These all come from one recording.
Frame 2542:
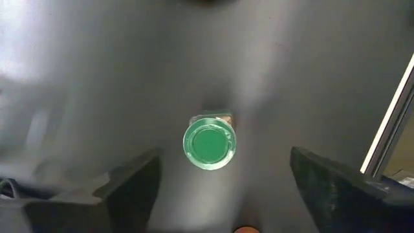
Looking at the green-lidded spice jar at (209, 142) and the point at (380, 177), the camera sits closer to the green-lidded spice jar at (209, 142).
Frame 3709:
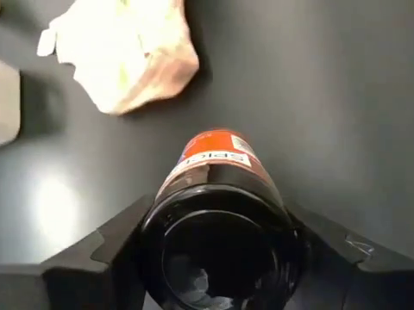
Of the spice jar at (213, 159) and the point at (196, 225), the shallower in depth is the point at (196, 225).
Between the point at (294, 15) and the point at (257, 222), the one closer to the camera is the point at (257, 222).
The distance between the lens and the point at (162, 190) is 84 millimeters.
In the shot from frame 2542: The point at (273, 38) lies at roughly 258 millimeters from the camera.
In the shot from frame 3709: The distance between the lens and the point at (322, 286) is 71 millimeters.
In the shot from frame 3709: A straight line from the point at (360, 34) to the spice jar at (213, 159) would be 235 millimeters long.
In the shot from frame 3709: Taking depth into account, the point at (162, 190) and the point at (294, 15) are 262 millimeters apart.
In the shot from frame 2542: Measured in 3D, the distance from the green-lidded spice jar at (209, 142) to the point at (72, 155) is 247 millimeters.
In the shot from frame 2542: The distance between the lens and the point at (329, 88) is 259 millimeters.
